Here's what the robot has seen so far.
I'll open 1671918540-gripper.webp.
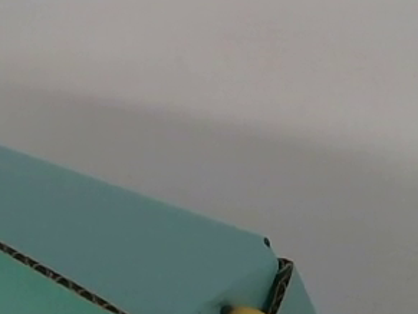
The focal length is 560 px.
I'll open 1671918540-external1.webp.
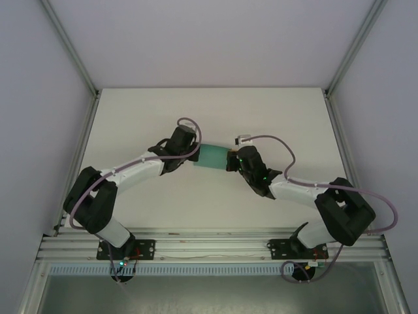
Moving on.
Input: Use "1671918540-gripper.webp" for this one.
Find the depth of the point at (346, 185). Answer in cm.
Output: 21.8
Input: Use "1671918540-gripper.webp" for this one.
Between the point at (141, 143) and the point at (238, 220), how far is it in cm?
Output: 6.4
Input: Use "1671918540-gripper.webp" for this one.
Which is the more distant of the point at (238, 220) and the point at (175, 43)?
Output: point at (175, 43)
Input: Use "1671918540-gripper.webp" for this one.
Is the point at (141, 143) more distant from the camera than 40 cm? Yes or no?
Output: No
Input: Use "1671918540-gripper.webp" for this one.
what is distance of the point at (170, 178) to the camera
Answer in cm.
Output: 24.4
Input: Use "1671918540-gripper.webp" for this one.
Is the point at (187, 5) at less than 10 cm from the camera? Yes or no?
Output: No
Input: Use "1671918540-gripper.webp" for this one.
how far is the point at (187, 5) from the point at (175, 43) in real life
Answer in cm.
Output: 2.7
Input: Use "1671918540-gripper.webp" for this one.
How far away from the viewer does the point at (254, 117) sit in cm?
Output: 24.8
